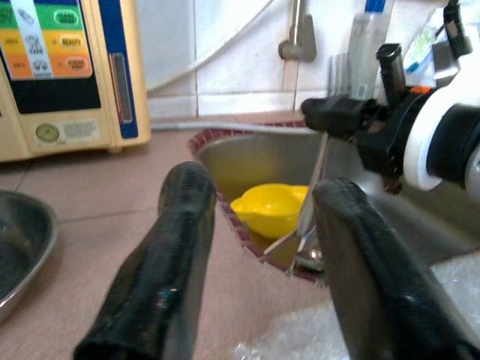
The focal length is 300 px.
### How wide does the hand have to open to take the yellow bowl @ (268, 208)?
roughly 9.5 cm

